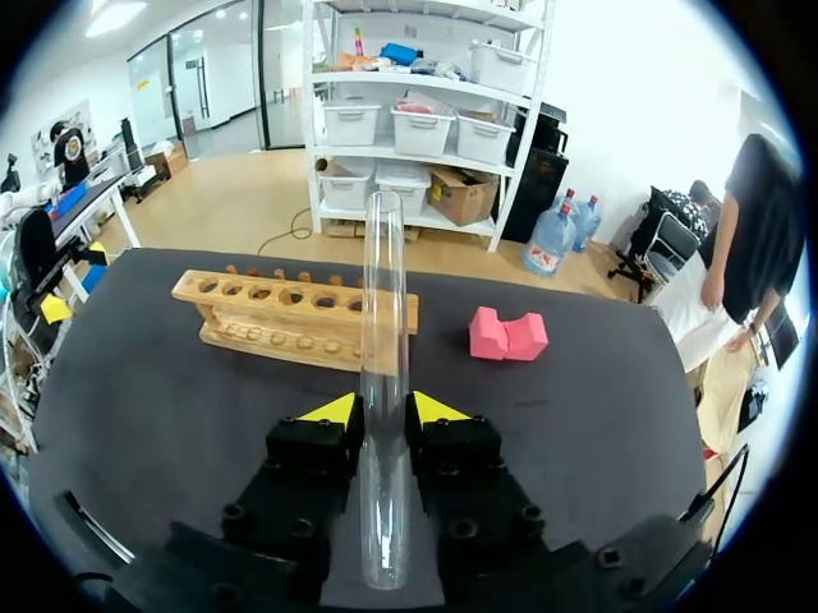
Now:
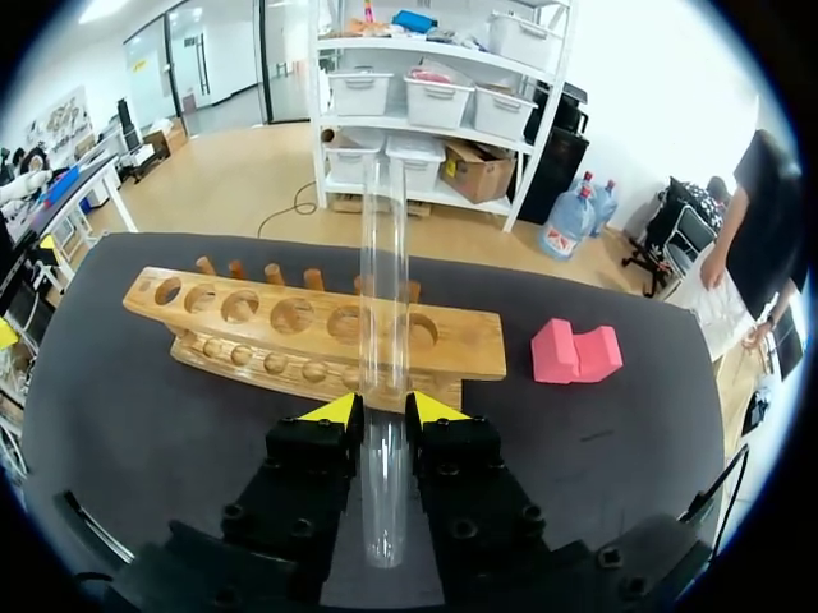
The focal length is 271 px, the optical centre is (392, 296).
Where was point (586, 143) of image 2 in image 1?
[565, 162]
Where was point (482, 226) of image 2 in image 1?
[468, 247]
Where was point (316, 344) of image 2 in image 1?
[306, 311]
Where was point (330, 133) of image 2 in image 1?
[323, 162]
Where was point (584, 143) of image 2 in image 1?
[564, 162]
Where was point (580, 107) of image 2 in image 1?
[560, 127]
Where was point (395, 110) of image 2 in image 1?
[384, 139]
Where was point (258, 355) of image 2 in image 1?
[268, 334]
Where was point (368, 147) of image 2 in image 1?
[359, 175]
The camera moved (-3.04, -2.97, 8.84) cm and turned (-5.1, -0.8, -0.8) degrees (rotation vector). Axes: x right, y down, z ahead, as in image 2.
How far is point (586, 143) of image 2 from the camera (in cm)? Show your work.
Match in image 1: (565, 162)
Lens distortion: too large to triangulate
Estimated depth ≈ 107.7 cm
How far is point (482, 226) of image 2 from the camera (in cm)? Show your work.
Match in image 1: (468, 247)
Lens distortion: small
Corrected for the turn = (468, 247) rotated by (5.1, 0.8, 0.8) degrees = (475, 222)
Parallax in x = 475 - 482 = -7 px, too small to triangulate
Estimated depth ≈ 153.4 cm
